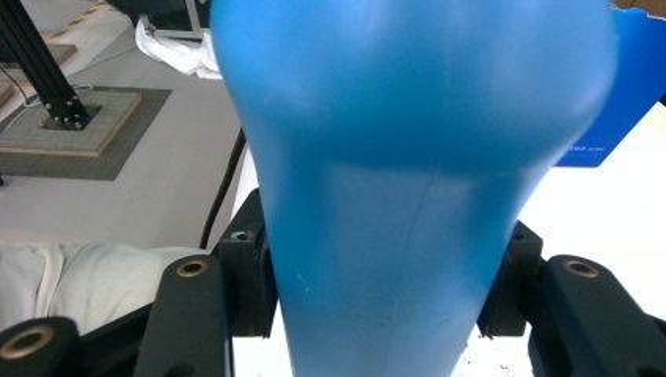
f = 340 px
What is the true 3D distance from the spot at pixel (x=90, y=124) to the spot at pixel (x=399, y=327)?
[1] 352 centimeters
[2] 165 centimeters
2

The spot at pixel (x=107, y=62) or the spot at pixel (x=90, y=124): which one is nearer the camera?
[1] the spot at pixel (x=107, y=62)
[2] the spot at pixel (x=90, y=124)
2

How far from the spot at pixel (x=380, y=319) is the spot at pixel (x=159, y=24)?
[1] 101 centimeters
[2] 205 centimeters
2

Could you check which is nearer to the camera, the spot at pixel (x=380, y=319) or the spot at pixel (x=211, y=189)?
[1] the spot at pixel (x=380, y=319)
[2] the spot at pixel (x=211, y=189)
1

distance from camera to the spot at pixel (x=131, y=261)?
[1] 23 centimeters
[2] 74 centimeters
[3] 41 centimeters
3

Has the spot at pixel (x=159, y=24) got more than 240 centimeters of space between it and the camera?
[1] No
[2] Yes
1

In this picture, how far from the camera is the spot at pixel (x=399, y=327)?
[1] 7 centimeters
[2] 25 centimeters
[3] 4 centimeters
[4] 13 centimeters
1

